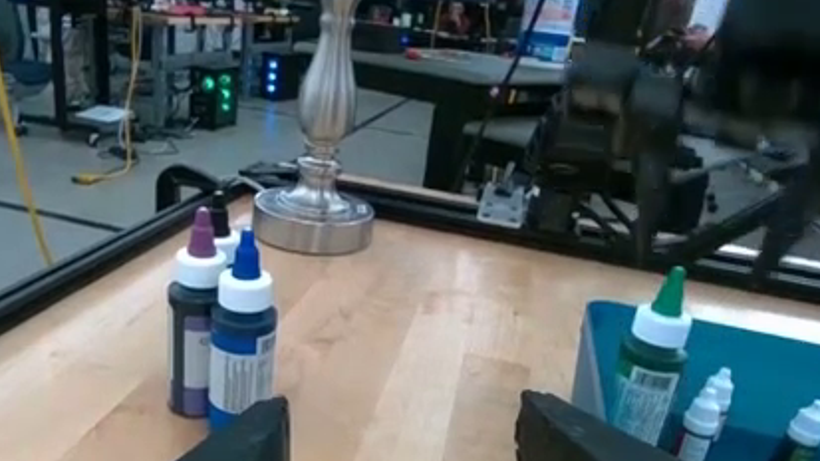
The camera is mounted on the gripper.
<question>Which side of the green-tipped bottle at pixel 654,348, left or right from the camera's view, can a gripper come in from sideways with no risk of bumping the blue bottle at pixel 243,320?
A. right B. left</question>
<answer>A</answer>
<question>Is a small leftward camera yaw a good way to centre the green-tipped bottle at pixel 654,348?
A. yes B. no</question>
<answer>B</answer>
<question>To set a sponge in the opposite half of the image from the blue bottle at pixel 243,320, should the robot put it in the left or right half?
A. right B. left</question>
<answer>A</answer>
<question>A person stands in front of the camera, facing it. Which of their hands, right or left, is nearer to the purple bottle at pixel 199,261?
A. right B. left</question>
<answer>A</answer>
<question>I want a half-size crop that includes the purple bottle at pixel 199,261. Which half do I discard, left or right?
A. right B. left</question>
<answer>A</answer>
